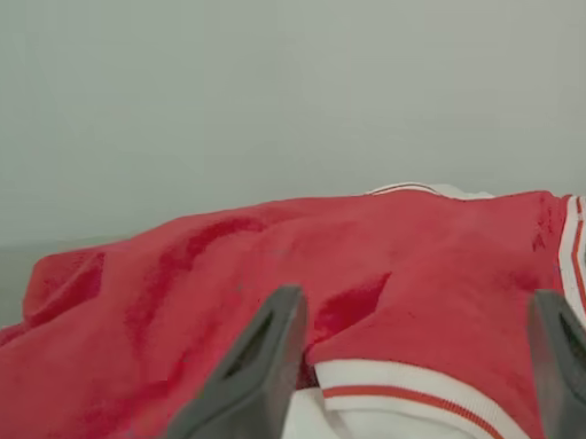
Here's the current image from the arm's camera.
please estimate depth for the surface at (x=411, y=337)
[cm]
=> 19.9 cm
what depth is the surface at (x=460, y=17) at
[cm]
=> 59.0 cm
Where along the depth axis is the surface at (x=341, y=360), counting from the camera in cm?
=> 19.4 cm
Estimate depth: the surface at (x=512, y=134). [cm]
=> 61.9 cm
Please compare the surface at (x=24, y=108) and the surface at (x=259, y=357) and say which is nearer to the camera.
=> the surface at (x=259, y=357)
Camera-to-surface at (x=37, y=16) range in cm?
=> 75.1 cm
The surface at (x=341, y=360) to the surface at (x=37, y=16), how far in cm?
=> 69.5 cm
